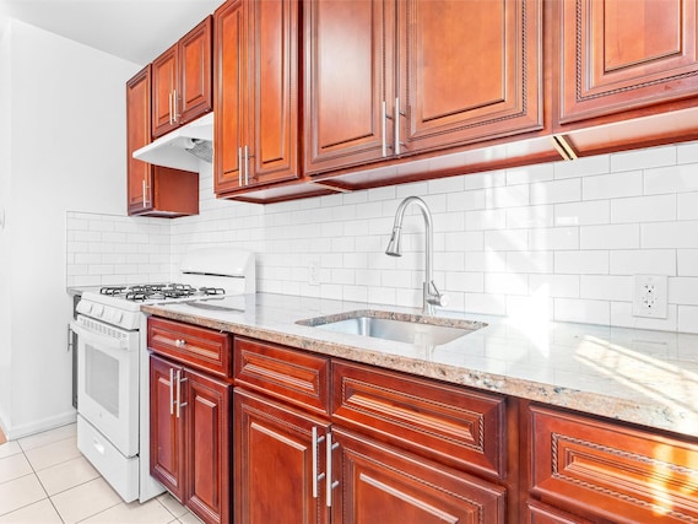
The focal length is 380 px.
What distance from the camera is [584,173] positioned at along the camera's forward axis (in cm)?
121

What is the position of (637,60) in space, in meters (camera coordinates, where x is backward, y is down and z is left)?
(-0.83, -0.45, -0.65)

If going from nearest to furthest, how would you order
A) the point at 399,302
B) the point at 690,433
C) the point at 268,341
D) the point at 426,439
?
the point at 690,433 < the point at 426,439 < the point at 268,341 < the point at 399,302

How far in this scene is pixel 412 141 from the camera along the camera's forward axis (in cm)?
123

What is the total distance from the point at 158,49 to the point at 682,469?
11.4 feet

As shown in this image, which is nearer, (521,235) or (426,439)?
(426,439)

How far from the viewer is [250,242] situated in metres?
2.43

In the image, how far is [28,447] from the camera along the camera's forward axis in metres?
2.39

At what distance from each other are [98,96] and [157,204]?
98 cm

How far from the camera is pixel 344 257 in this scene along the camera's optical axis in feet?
6.26

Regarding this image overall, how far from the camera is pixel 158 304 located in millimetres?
1825

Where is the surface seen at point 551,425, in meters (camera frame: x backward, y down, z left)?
(-0.67, 0.30, -0.37)

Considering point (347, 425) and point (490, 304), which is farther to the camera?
point (490, 304)

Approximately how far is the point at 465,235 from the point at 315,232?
85cm

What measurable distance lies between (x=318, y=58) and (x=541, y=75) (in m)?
0.89

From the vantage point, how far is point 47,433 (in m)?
2.58

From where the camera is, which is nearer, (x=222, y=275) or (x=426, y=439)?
(x=426, y=439)

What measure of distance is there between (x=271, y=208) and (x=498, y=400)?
1810 millimetres

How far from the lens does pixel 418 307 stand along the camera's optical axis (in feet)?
5.31

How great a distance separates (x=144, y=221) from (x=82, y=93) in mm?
966

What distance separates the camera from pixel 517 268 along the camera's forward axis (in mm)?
1352

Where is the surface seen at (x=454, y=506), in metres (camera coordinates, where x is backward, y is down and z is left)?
(-0.81, 0.53, -0.23)

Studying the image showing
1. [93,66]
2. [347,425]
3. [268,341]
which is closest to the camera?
[347,425]
